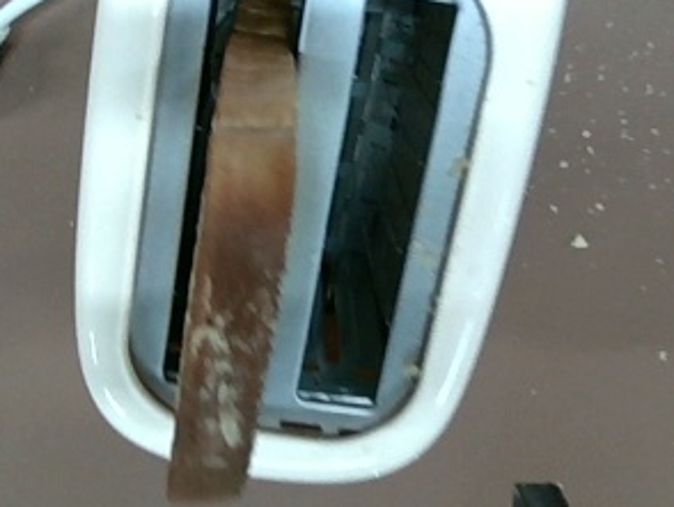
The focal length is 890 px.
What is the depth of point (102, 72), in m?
0.245
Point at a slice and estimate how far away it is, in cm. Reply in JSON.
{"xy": [239, 251], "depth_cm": 18.1}
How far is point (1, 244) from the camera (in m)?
0.432
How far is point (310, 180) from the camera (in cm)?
25.7
